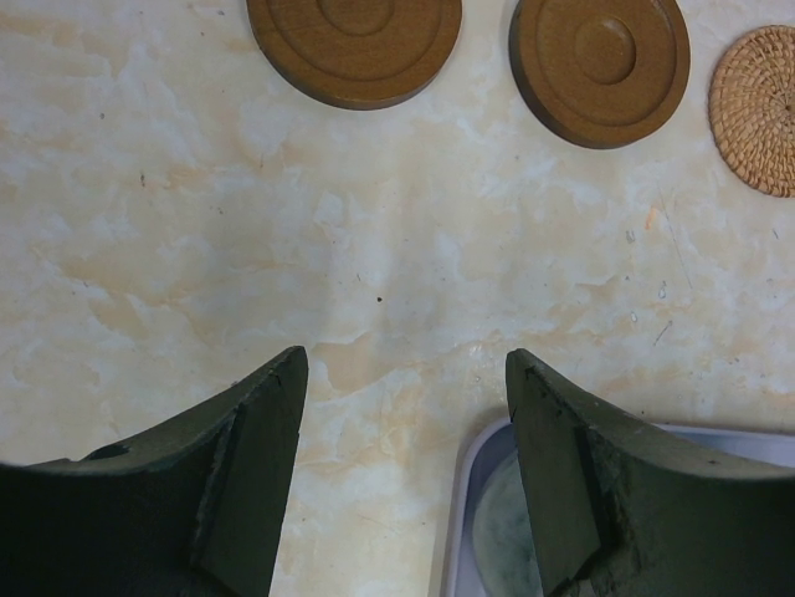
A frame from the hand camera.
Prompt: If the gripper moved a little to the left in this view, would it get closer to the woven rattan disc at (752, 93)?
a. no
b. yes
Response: a

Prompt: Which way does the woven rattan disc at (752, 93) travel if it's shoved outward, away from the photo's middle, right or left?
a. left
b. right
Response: b

